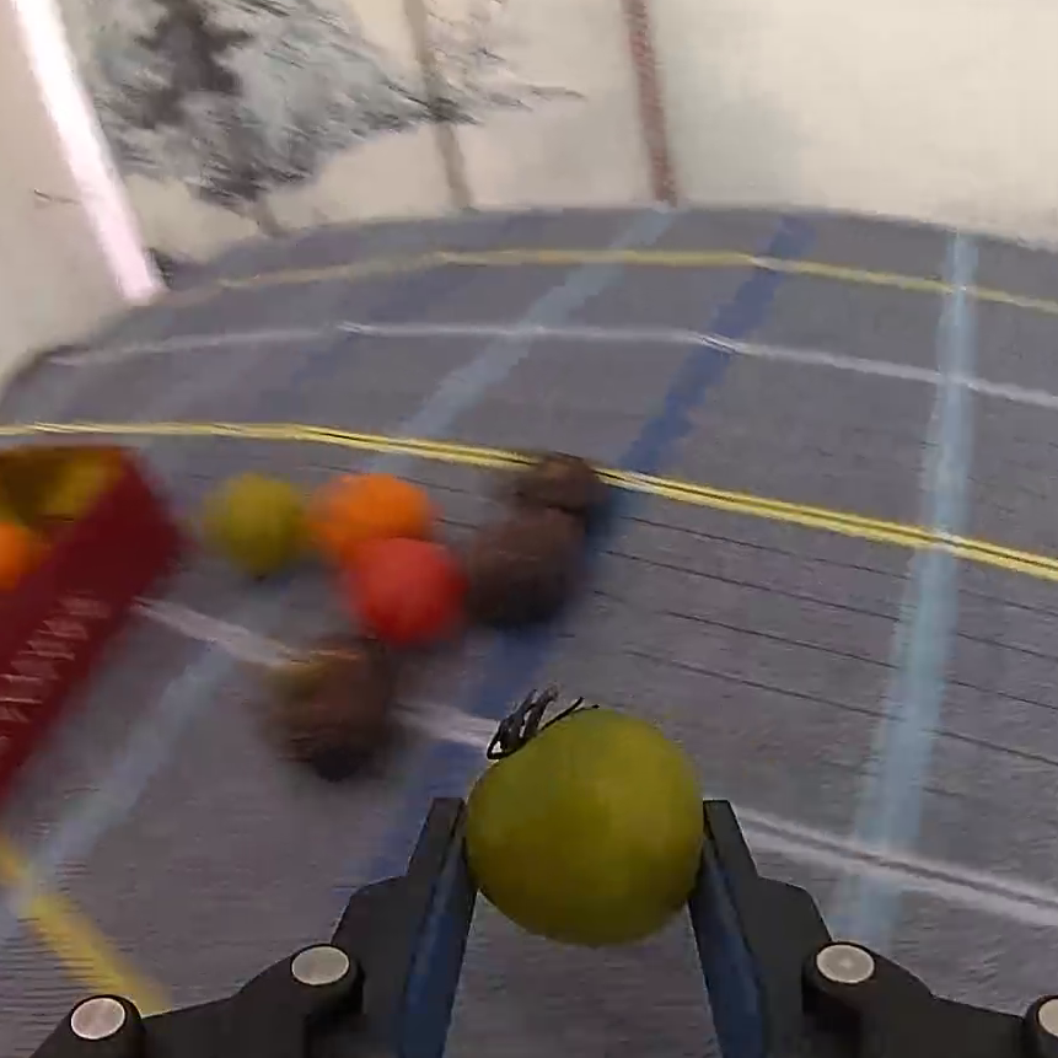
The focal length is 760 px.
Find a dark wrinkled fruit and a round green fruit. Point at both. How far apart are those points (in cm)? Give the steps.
Dark wrinkled fruit: pixel (520, 568), depth ≈ 20.4 cm
Round green fruit: pixel (581, 834), depth ≈ 10.0 cm
Offset in the image plane ≈ 4.7 cm
Depth offset = 20.4 - 10.0 = 10.4 cm
Straight-line distance = sqrt(offset in the image plane^2 + depth offset^2) = sqrt(4.7^2 + 10.4^2) = 11.4 cm
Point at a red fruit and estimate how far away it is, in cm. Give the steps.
Location: (403, 585)
Edges: (345, 592), (462, 592)
Size in pixels = 462 - 345 = 117 px
Real size ≈ 3.3 cm
Distance from the camera = focal length * real size / size in pixels = 760 * 3.3 / 117 = 21.4 cm
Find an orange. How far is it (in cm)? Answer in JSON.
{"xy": [370, 508], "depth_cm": 22.9}
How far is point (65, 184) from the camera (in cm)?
128.9
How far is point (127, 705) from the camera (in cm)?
22.4
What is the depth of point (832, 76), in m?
0.590
